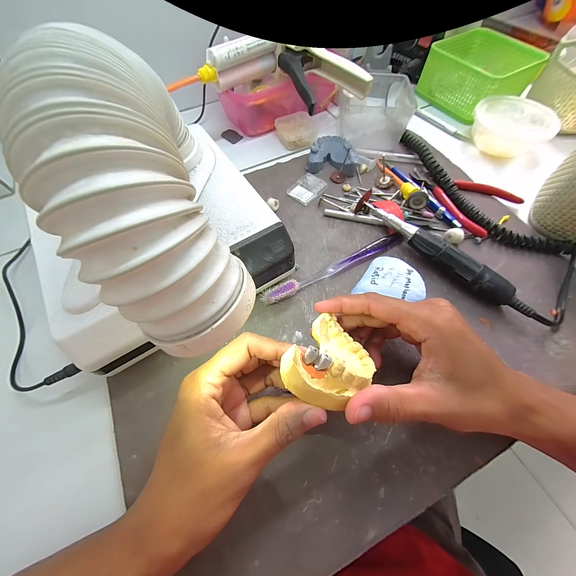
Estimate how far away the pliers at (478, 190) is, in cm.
31.8
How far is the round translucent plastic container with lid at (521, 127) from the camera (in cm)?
35.8
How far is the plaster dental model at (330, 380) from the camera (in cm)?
16.3
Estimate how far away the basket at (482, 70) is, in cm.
40.4
